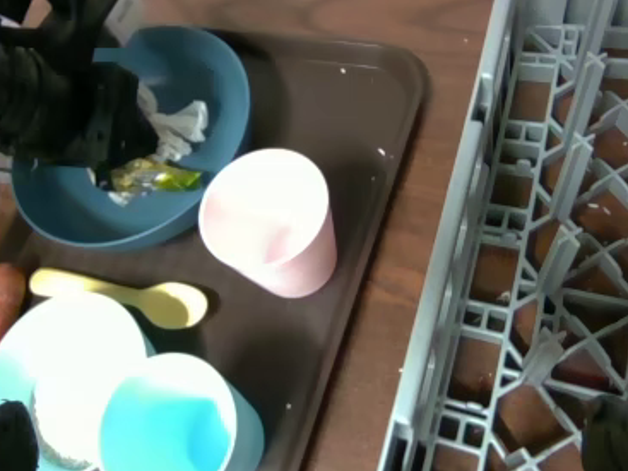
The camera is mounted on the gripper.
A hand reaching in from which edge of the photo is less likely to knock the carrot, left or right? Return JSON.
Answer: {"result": "right"}
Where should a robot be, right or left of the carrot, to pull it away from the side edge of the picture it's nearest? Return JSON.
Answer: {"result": "right"}
